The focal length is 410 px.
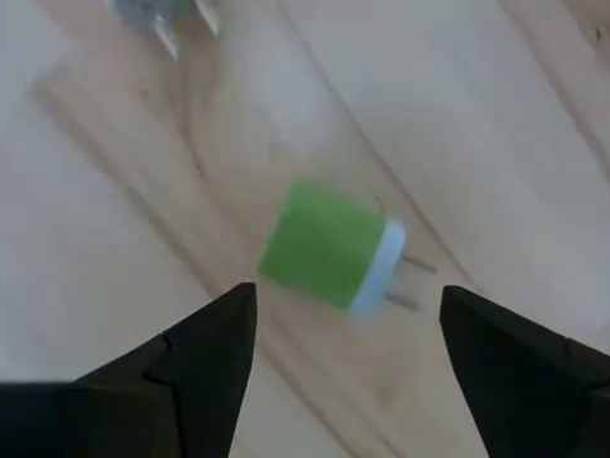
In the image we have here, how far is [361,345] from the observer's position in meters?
0.142

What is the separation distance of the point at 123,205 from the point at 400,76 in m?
0.098

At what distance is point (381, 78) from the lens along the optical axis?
0.132 m

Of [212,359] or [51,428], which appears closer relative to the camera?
[51,428]

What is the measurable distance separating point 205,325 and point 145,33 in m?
0.096

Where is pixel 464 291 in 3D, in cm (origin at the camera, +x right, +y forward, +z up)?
(3.9, 10.1, -1.6)

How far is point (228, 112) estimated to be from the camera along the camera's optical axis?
0.131 meters

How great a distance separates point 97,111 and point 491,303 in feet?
0.409

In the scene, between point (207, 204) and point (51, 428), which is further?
point (207, 204)

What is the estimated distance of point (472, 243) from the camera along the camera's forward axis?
141 millimetres

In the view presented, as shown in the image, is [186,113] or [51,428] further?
[186,113]

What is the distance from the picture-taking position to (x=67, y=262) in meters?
0.133

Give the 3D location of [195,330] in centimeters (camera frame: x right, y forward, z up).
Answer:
(-2.0, 7.6, -1.9)

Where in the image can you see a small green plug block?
(333, 262)

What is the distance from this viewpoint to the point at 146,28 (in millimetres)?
127

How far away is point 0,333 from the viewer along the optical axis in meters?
0.135

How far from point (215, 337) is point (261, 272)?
64 millimetres

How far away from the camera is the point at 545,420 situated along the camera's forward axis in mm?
65
